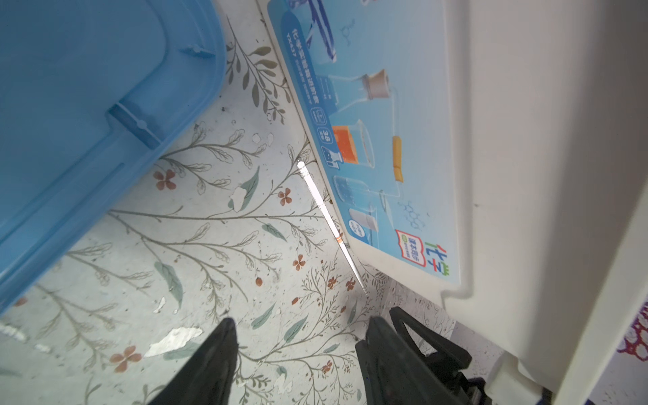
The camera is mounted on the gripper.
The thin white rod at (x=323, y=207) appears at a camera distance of 22.0 centimeters.
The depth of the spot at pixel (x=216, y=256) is 16.2 centimeters.
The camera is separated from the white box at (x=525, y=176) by 7.8 centimeters.
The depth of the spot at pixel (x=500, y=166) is 8.4 centimeters.
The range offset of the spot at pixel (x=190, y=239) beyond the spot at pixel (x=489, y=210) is 5.2 centimeters.
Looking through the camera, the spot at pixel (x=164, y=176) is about 13.3 centimeters away.
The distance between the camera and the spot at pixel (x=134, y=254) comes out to 13.1 centimeters.
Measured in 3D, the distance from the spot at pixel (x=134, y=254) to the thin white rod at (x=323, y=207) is 14.8 centimeters.
